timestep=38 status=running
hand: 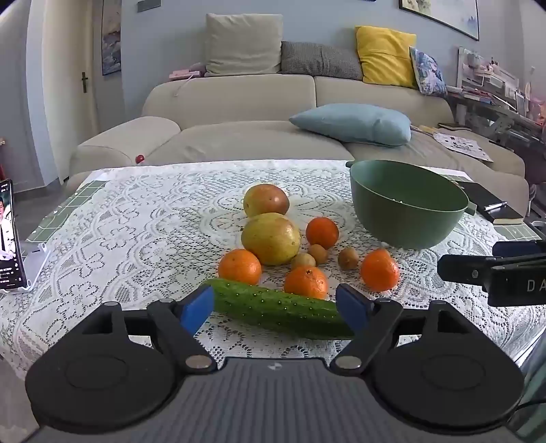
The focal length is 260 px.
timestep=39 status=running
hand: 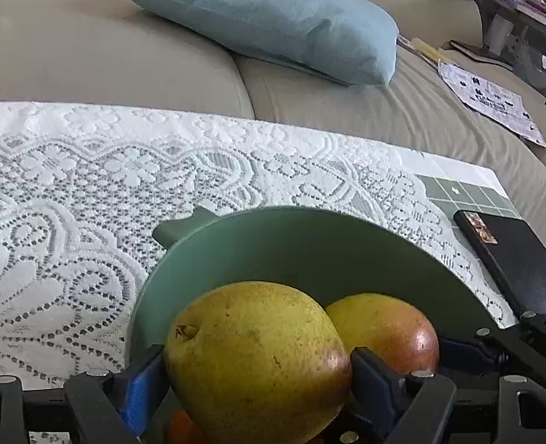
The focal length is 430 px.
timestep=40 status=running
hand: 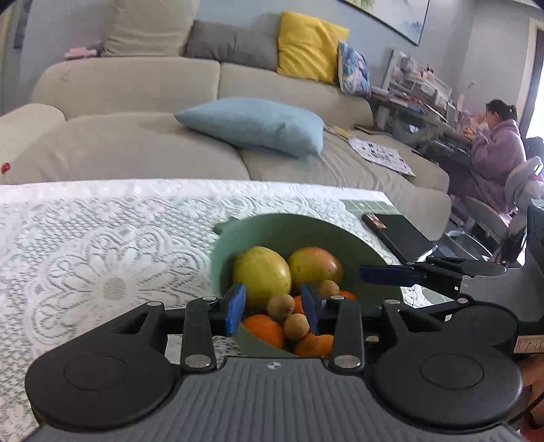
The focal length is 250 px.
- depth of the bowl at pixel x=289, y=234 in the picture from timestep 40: 31.0 centimetres.
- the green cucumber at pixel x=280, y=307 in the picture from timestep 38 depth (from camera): 21.1 centimetres.
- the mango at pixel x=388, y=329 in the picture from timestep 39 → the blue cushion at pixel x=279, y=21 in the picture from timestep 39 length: 55.2 centimetres.
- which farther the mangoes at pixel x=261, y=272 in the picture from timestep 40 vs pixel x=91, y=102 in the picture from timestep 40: Pixel x=91, y=102 in the picture from timestep 40.
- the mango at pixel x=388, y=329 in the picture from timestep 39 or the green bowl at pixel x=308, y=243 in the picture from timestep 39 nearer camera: The mango.
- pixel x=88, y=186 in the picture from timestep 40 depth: 39.2 centimetres.
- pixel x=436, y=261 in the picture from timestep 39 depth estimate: 24.1 centimetres.
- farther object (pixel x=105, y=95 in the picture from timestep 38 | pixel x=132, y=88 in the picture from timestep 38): Pixel x=105, y=95 in the picture from timestep 38.
